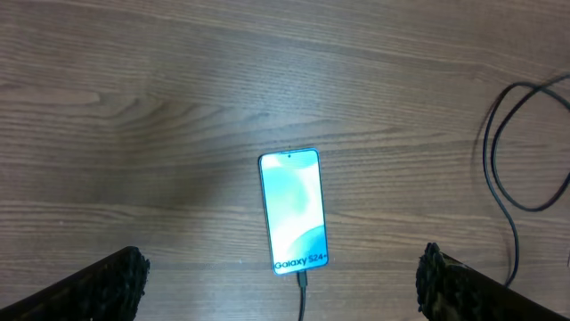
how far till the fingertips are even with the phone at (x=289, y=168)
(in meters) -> around 0.249 meters
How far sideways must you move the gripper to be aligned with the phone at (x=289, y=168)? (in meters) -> right 0.006 meters
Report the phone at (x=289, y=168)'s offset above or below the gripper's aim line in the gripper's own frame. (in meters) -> down 0.095 meters
